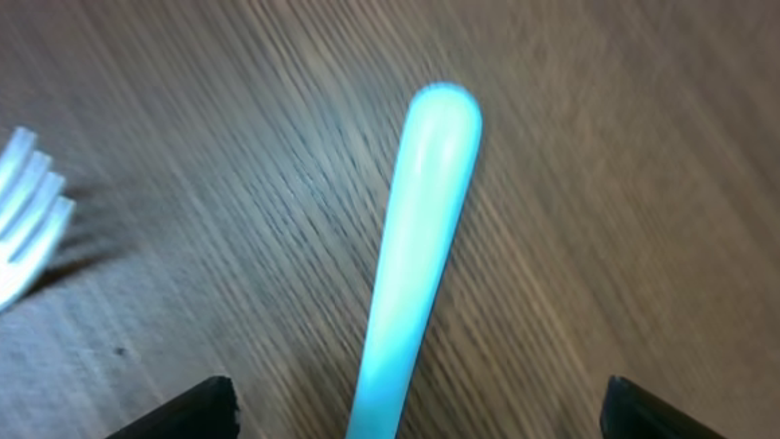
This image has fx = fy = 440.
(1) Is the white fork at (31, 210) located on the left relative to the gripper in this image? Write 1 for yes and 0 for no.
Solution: 1
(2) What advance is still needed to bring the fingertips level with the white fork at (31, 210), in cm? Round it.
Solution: 4cm from the fingertips.
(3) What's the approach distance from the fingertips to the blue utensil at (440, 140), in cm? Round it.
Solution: 6cm from the fingertips.
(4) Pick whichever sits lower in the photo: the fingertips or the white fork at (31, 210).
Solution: In the photo, the fingertips appear lower than the white fork at (31, 210).
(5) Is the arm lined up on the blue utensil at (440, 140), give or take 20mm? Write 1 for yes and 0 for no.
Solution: 0
